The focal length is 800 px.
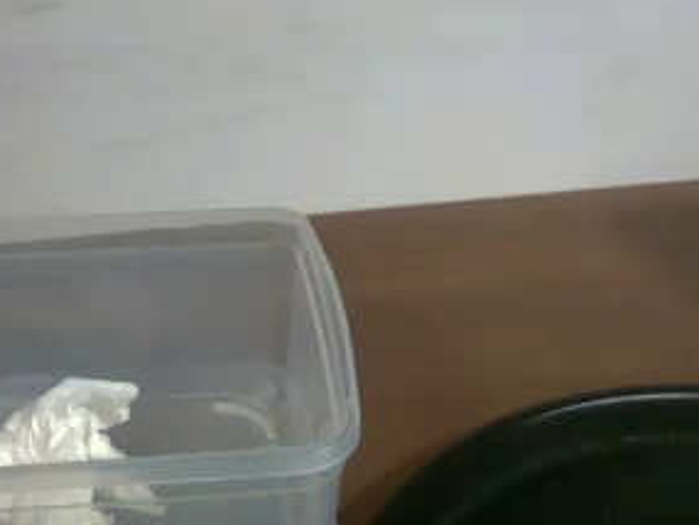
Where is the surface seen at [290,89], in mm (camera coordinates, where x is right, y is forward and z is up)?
(-46, 603, 128)

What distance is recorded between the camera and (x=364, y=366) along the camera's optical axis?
1.477ft

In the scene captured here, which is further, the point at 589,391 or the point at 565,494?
the point at 589,391

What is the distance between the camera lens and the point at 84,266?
37.2 cm

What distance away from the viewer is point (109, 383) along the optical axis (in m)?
0.343

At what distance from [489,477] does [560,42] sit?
403 mm

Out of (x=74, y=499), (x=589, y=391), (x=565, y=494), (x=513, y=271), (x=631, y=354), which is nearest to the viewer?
(x=74, y=499)

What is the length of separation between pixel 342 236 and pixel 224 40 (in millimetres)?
166

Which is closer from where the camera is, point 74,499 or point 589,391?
point 74,499

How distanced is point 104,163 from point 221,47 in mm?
121

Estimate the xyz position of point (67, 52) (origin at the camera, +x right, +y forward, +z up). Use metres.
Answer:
(-0.198, 0.549, 0.146)

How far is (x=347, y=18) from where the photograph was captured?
593 millimetres

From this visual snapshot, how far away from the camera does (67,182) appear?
58.5cm

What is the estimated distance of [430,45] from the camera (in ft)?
2.027

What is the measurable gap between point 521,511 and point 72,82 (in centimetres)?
41.7

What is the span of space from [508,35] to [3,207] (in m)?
0.403

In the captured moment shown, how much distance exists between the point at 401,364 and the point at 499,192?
27.9 centimetres

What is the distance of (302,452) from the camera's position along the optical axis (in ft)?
0.716

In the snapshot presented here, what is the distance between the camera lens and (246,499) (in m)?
0.222

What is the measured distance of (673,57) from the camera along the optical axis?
2.221 feet

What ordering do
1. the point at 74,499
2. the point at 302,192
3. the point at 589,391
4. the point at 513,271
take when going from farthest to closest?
1. the point at 302,192
2. the point at 513,271
3. the point at 589,391
4. the point at 74,499

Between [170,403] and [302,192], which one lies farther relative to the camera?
[302,192]

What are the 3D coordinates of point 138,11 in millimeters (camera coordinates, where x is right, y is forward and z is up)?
(-147, 551, 173)
